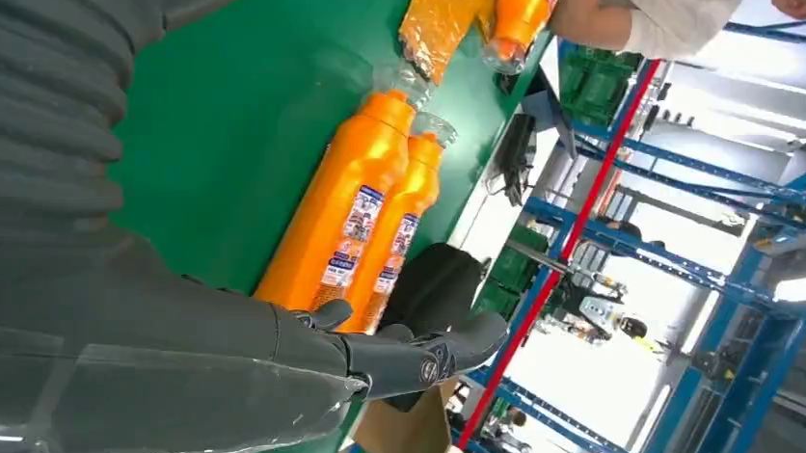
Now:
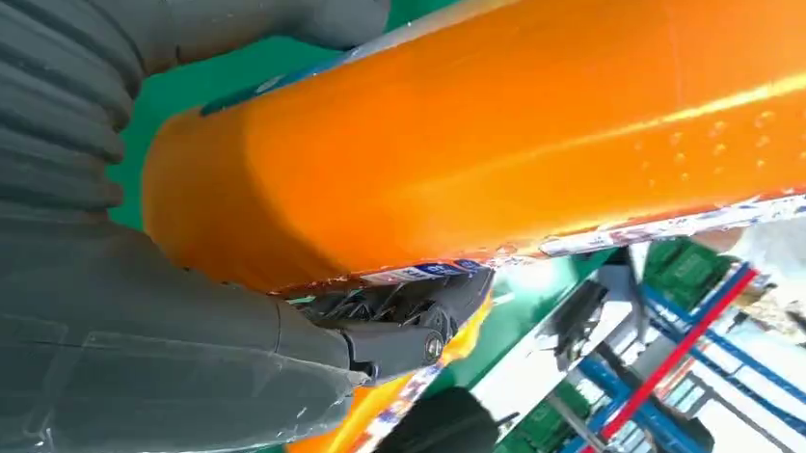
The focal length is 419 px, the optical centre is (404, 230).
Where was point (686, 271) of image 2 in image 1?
[596, 92]
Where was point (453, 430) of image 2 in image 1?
[443, 276]
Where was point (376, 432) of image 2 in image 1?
[381, 288]
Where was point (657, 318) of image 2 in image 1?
[582, 145]
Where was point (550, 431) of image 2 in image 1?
[520, 272]
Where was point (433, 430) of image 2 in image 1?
[426, 281]
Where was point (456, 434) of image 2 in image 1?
[446, 278]
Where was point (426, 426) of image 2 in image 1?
[420, 281]
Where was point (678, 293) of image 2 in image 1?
[593, 116]
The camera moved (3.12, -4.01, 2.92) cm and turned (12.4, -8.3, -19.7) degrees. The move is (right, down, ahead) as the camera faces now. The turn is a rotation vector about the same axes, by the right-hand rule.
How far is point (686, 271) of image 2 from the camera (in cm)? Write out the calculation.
Same point in image 1: (596, 92)
Lens distortion: small
With the camera's turn undone = (596, 92) rotated by (-12.4, 8.3, 19.7) degrees = (690, 264)
Disparity in y = 264 − 271 = -7 px, too small to triangulate
Depth by eye ≈ 245.0 cm
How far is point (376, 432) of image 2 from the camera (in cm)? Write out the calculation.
Same point in image 1: (381, 288)
Lens distortion: small
With the camera's turn undone = (381, 288) rotated by (-12.4, 8.3, 19.7) degrees = (406, 382)
Disparity in y = 382 − 432 = -50 px
Pixels from centre = 382 − 230 = 152 px
Depth = (focal length × move down − pixels from centre × move ahead) ÷ disparity = (419 × (-4.01) − 152 × 2.92) ÷ (-50) = (-1680.19 − 443.84) ÷ (-50) = -2124.03 ÷ (-50) = 42.5 cm
